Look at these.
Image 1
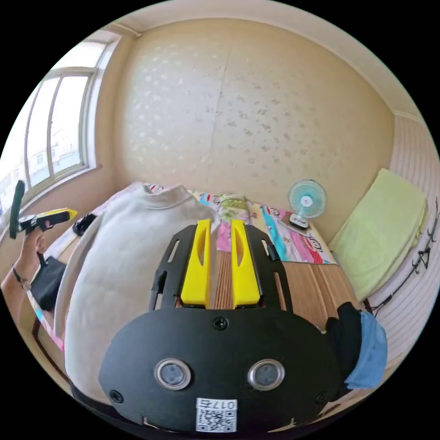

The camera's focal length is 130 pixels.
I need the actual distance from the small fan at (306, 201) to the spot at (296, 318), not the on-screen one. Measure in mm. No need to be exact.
1358
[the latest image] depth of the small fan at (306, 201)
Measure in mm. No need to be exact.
1082
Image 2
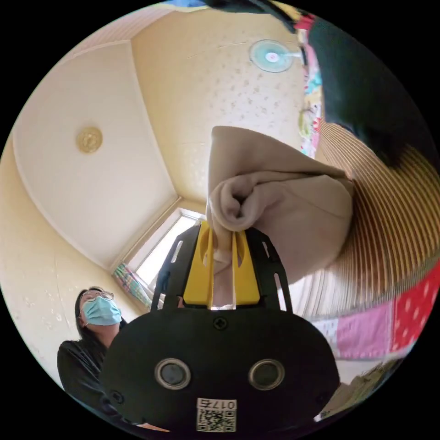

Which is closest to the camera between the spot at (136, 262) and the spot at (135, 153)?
spot at (135, 153)
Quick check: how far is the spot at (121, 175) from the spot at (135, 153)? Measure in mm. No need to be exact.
465
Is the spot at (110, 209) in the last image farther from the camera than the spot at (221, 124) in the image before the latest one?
Yes.
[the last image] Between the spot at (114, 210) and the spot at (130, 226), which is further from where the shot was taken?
spot at (130, 226)
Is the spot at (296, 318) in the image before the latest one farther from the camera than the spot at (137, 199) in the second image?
No.
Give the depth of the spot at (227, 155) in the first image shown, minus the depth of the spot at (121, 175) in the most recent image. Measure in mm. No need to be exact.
-506
